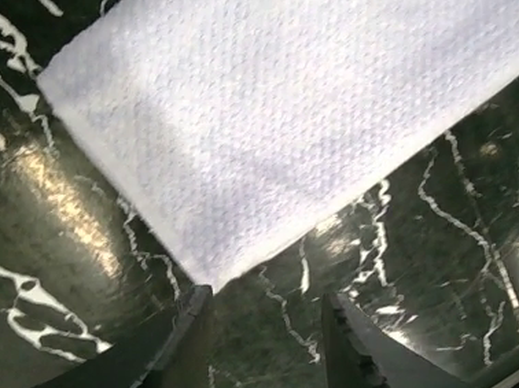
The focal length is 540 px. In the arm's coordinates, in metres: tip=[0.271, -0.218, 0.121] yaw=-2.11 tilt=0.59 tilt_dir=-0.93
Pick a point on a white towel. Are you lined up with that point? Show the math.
White towel: pixel (321, 36)
Going straight down, the gripper lands at: (217, 212)
Error right in the picture ≈ 0.047 m
Error up in the picture ≈ 0.074 m
Picture right, in the arm's axes = (cos(yaw), sin(yaw)) = (cos(-2.11), sin(-2.11)) = (-0.513, -0.858)
Picture up, in the arm's axes = (-sin(yaw), cos(yaw)) = (0.858, -0.513)
Move = error right × picture right + error up × picture up = 0.047 × (-0.513, -0.858) + 0.074 × (0.858, -0.513) = (0.039, -0.078) m
Target = tip + move = (0.271, -0.218) + (0.039, -0.078) = (0.310, -0.296) m
Distance to move = √(0.039² + (-0.078)²) = 0.087 m
Lined up (within 0.02 m)? 0.087 ≥ 0.02, so no
